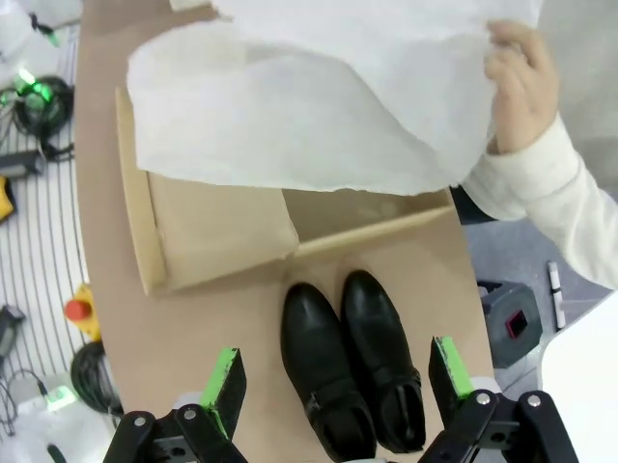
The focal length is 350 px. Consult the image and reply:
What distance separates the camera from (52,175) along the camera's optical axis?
1.910 feet

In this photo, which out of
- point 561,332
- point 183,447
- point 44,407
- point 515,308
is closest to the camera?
point 183,447

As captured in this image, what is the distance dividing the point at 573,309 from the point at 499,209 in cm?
135.6

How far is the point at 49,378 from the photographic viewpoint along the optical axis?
20.12 inches

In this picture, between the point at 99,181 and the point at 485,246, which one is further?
the point at 485,246

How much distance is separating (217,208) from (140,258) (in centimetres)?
13.4

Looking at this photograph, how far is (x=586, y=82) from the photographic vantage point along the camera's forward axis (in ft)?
0.98

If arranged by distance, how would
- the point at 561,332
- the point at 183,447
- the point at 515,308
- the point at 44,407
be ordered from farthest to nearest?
the point at 515,308, the point at 561,332, the point at 44,407, the point at 183,447

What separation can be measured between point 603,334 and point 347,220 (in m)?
0.65

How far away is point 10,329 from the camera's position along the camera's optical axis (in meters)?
0.50

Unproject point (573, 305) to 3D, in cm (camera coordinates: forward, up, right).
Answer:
(142.6, -34.0, 137.9)

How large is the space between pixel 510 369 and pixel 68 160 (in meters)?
1.91

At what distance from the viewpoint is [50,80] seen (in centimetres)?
56.7

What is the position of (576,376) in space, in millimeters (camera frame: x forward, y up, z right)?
(531, -284, 559)

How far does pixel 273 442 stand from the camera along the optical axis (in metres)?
0.46

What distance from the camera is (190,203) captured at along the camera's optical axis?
49.4cm

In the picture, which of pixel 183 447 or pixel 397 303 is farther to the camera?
pixel 397 303

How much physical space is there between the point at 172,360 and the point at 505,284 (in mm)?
1145

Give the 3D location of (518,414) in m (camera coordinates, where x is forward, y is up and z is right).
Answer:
(0.080, -0.051, 0.061)

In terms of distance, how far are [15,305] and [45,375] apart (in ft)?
0.52

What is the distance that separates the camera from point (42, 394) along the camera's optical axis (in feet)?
1.52

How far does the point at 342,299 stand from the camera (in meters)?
0.48

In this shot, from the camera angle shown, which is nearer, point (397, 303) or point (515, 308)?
point (397, 303)
